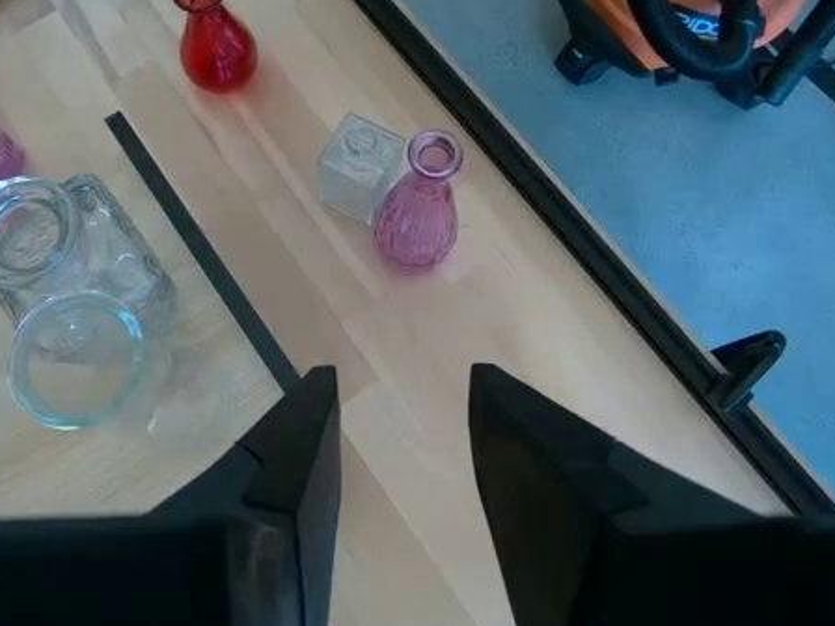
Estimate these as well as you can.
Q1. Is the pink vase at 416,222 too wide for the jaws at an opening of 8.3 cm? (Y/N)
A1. N.

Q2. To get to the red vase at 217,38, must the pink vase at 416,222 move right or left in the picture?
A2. Left.

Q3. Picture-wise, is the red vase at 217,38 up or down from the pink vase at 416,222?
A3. Up.

